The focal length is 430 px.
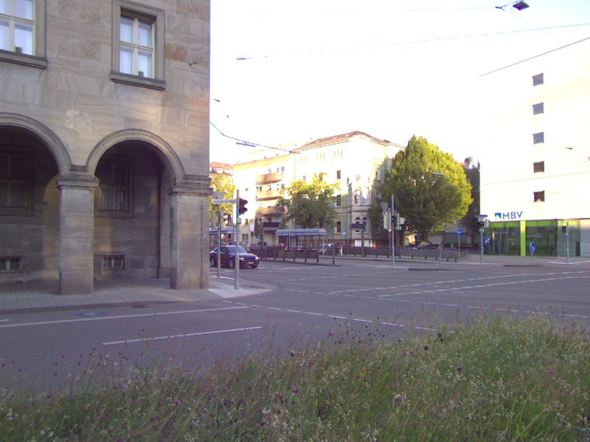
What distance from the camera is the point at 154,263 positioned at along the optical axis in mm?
17364

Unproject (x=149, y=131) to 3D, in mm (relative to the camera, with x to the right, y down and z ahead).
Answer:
(-4780, -2807, 13916)

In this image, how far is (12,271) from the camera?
14.4 meters

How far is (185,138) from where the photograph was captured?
1472 cm

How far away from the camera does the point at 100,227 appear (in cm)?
1615

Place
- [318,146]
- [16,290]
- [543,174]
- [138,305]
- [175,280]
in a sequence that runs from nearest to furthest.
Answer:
[138,305] < [16,290] < [175,280] < [543,174] < [318,146]

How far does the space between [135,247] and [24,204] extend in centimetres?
426

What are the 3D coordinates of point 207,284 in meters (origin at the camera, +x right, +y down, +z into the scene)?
(-3.19, 2.19, 15.45)

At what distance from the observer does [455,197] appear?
58.1 meters

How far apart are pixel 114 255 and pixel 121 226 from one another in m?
1.16

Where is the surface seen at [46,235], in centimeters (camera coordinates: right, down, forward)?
(-905, 52, 1505)

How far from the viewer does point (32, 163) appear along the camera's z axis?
1483 cm

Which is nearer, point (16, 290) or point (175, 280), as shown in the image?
point (16, 290)

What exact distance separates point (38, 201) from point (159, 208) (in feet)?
14.6

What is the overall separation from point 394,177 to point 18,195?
165 feet

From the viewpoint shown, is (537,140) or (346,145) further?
(346,145)

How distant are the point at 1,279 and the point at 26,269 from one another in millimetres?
834

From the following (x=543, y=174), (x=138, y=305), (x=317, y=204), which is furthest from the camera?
(x=317, y=204)

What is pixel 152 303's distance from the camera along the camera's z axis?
11.5 meters

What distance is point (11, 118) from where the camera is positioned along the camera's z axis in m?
11.6

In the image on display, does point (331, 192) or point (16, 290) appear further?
point (331, 192)

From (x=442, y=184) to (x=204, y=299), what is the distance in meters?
52.9

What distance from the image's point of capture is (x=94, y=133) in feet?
42.4
